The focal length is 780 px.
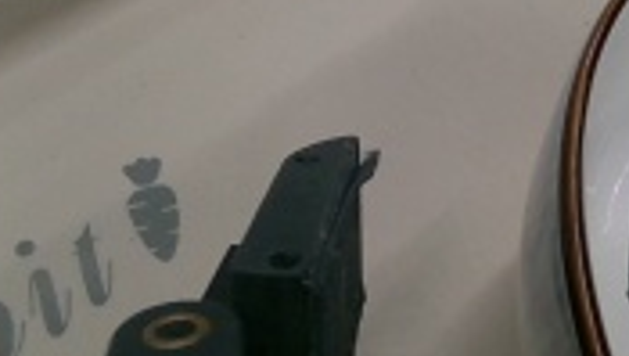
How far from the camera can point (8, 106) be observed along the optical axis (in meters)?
0.150

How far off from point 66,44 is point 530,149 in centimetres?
9.2

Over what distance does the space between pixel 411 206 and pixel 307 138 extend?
24mm

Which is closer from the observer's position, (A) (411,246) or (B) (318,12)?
(A) (411,246)

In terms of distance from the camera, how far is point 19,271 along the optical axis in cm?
13.6

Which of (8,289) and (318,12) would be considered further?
(318,12)

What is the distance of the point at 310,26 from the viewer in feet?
0.530

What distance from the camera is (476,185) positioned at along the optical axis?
0.483ft

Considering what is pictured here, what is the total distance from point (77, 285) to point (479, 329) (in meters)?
0.068

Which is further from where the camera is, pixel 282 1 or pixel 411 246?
pixel 282 1

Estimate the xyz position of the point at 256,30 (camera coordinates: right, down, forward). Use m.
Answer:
(-0.011, -0.030, 0.160)

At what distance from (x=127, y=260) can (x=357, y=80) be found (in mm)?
55

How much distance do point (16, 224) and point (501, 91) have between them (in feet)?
0.307

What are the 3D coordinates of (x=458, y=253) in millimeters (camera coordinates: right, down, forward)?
(27, 14, 141)

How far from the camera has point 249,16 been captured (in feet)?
0.531

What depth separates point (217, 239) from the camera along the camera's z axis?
0.460 ft

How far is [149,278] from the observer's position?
136 millimetres

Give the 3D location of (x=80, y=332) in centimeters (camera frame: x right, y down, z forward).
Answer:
(-3.7, 2.5, 13.2)

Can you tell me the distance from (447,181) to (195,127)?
0.048 meters

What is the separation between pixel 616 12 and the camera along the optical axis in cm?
8.9

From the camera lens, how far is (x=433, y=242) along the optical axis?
0.142 meters
